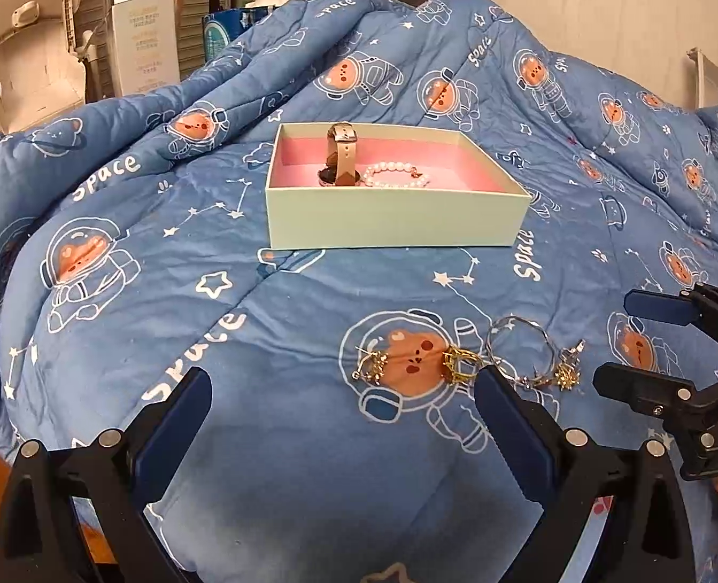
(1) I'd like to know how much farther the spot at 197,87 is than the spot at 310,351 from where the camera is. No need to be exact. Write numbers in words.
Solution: Fourteen centimetres
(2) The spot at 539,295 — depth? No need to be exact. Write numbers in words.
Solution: Twenty-two centimetres
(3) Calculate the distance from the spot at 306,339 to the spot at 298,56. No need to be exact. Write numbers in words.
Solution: Thirty-six centimetres
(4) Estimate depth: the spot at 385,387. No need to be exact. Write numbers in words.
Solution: Sixteen centimetres
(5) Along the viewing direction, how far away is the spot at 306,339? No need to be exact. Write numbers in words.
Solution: Seventeen centimetres
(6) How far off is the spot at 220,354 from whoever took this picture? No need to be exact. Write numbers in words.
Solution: Sixteen centimetres
